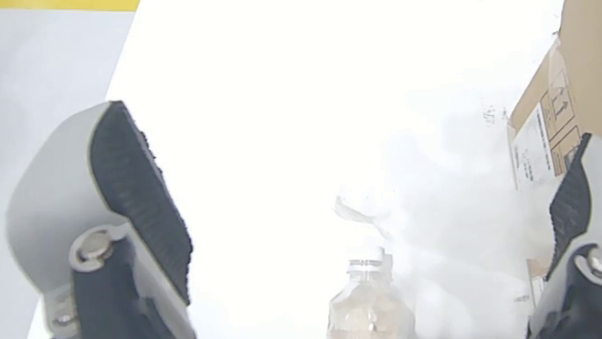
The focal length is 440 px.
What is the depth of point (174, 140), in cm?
43.2
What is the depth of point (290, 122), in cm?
43.1
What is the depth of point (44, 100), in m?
1.16
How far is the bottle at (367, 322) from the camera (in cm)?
34.8
